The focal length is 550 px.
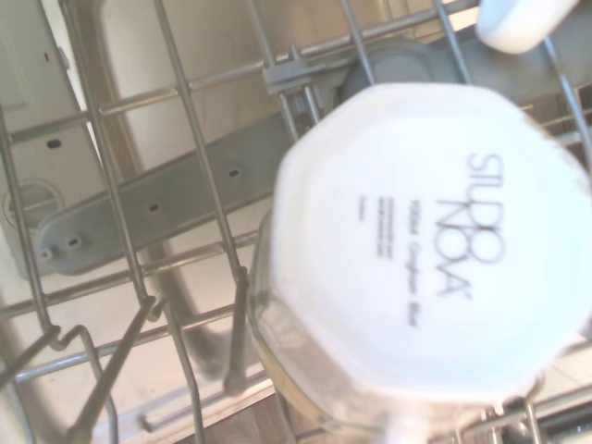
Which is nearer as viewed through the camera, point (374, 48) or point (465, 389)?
point (465, 389)

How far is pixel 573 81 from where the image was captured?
213 millimetres

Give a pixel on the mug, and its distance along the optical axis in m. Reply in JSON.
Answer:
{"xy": [425, 249], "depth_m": 0.107}

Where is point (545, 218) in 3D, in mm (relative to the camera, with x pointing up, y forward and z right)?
(1, 106, 46)

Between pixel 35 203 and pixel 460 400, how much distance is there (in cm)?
21.7

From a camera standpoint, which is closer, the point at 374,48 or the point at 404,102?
the point at 404,102

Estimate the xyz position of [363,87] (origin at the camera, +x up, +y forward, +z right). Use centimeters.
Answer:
(5.5, 22.2, 2.4)

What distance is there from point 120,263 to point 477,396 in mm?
201

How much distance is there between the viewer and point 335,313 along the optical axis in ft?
0.347

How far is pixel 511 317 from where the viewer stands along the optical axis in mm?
101

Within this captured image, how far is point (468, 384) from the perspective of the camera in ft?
0.324

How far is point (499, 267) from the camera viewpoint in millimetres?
104

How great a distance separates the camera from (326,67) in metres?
0.219

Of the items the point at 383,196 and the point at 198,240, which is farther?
the point at 198,240

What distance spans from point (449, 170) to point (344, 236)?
0.025 m

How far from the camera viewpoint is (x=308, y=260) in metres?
0.108

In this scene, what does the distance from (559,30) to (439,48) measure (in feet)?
0.142

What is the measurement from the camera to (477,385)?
98 mm
